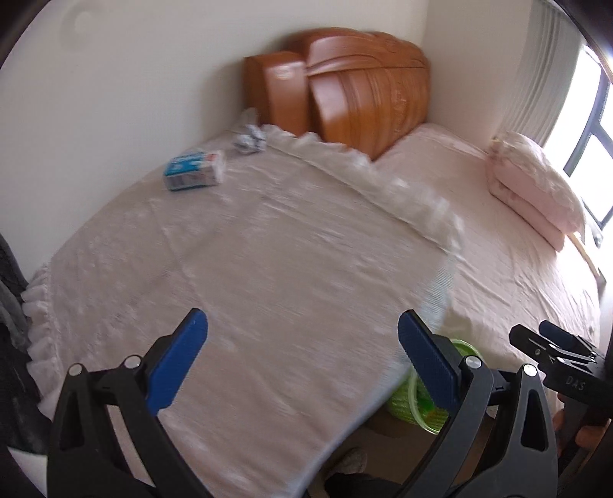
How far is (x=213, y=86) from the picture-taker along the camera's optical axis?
1.433 ft

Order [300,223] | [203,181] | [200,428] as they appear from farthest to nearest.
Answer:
[203,181] → [300,223] → [200,428]

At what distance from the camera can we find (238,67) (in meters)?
0.445

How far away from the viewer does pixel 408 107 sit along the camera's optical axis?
980 millimetres

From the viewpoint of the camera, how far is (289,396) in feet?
0.691

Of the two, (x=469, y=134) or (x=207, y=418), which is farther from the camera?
(x=469, y=134)

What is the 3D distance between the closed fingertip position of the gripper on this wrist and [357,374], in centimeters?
15.0

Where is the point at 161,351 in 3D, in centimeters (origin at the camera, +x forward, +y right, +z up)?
(7.2, -5.4, -3.9)

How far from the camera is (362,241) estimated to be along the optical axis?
330 millimetres

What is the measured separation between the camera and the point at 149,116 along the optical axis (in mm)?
367

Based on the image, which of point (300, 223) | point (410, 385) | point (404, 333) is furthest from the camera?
point (410, 385)

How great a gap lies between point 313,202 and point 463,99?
167.0cm

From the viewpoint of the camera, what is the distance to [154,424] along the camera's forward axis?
0.131ft

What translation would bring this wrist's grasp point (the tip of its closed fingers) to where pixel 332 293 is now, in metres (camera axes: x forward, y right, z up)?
(0.152, 0.037, -0.018)

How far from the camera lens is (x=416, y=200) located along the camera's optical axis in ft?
1.190

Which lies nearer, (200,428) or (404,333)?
(404,333)

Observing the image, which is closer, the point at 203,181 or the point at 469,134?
the point at 203,181

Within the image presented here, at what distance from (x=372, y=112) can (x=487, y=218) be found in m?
0.708

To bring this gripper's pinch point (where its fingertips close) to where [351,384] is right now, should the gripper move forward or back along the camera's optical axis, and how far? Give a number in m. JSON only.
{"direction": "forward", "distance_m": 0.089}

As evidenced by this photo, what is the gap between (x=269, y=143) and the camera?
18.64 inches

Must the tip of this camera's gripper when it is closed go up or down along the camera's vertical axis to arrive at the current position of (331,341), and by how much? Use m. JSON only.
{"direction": "down", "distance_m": 0.067}

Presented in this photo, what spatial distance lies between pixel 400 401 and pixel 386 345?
462 mm

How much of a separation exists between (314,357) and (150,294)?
8.95 inches

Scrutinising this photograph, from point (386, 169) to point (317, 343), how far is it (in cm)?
92.0

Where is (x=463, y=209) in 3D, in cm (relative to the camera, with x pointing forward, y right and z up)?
(85.8, 71.2, 17.8)

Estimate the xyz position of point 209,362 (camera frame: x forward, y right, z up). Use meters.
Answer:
(0.226, -0.103, -0.126)

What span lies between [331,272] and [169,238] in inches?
9.76
